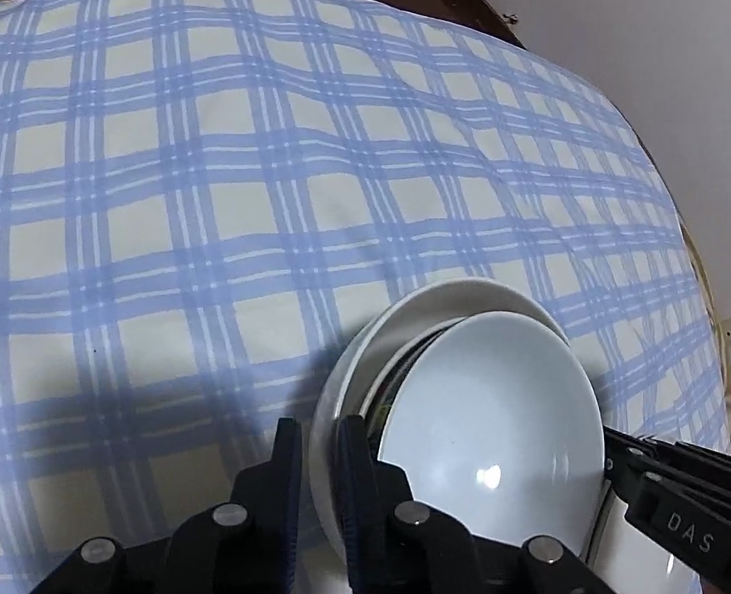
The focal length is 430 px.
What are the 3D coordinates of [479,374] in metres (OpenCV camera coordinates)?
(0.042, 0.028, 0.153)

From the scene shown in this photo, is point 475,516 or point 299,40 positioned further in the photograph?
point 299,40

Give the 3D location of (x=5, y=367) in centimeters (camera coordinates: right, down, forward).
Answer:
(-13.9, 2.6, 12.3)

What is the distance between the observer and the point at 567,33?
118.9cm

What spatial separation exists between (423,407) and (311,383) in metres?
0.053

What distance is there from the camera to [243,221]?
0.621 feet

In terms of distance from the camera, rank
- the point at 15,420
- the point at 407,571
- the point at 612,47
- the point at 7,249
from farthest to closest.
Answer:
the point at 612,47 → the point at 7,249 → the point at 15,420 → the point at 407,571

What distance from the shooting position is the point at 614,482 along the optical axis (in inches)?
5.76

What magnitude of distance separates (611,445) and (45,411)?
234 mm

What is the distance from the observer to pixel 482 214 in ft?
0.843

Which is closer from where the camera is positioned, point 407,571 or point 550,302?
point 407,571

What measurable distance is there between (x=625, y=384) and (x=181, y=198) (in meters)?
0.309

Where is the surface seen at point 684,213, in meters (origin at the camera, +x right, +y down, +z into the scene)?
(0.979, -0.266, 1.030)

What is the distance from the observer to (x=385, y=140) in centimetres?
24.4

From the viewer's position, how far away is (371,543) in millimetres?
71

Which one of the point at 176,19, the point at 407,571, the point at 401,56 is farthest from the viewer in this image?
the point at 401,56

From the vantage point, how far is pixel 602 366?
0.863ft

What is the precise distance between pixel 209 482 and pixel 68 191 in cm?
14.6

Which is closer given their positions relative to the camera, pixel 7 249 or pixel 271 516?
pixel 271 516

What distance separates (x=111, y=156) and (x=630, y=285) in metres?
0.391

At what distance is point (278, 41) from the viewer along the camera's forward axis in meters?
0.237

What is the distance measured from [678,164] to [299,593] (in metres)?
1.415

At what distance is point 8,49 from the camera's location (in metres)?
0.158
